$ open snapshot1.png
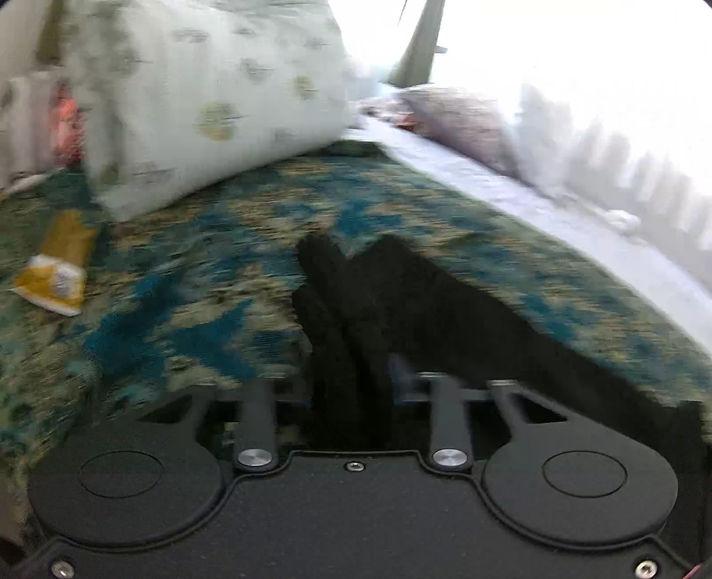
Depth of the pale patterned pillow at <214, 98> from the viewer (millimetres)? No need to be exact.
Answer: Maybe 262 mm.
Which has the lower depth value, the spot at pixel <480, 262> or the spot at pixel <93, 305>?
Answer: The spot at pixel <93, 305>, it seems.
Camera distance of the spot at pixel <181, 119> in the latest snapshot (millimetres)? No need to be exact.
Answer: 236 mm.
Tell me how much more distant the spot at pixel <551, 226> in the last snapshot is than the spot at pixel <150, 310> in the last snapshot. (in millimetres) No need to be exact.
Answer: Roughly 383 mm farther from the camera.
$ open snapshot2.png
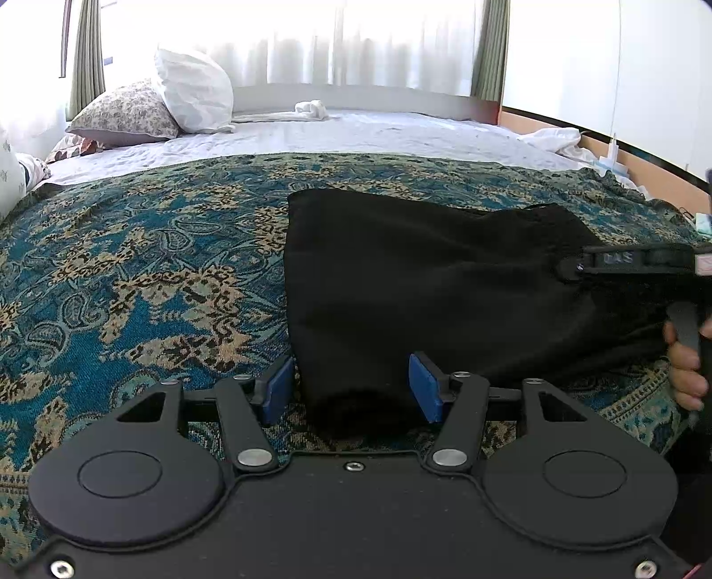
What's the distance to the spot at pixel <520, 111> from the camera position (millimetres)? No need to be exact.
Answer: That's 1385 mm.
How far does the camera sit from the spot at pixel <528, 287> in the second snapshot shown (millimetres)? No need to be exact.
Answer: Estimated at 216 mm.
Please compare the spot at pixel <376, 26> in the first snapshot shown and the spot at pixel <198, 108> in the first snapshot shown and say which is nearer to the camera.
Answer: Going with the spot at pixel <198, 108> in the first snapshot shown.
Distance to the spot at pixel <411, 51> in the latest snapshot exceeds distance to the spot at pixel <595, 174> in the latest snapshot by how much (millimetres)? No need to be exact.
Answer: by 772 mm
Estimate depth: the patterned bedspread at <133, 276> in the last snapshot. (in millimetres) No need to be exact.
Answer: 233 mm, roughly.
